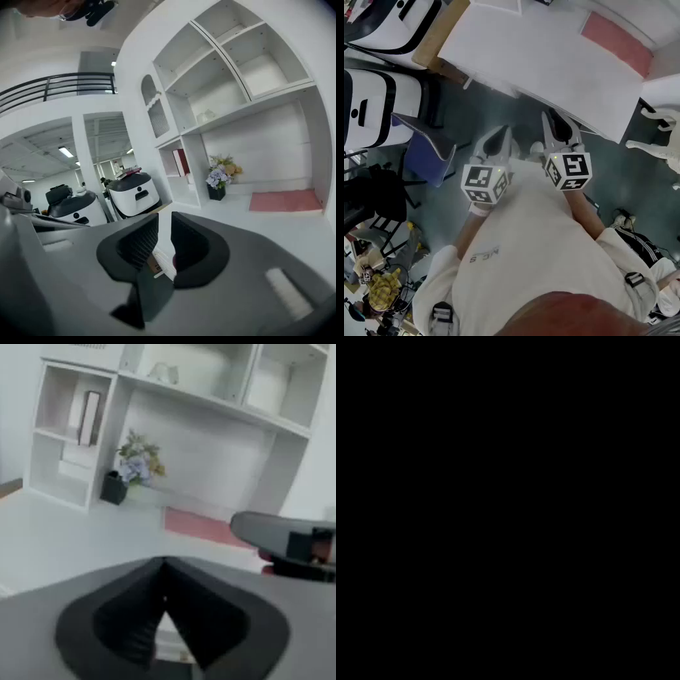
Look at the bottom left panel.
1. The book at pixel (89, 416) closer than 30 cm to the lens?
No.
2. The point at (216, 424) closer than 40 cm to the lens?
No.
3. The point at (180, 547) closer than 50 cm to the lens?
No.
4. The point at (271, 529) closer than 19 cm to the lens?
Yes.
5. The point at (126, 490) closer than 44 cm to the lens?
No.
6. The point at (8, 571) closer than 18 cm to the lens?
No.
